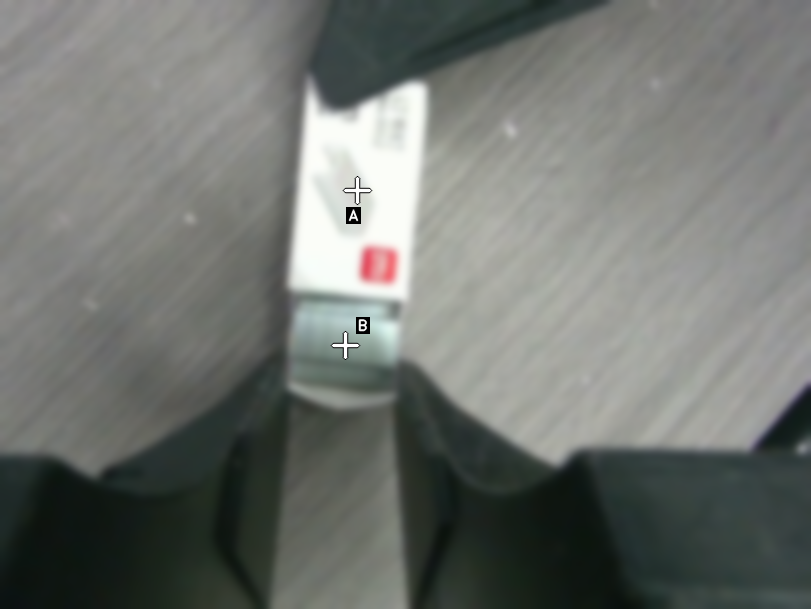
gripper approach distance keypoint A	26 mm
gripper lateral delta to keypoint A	6 mm right
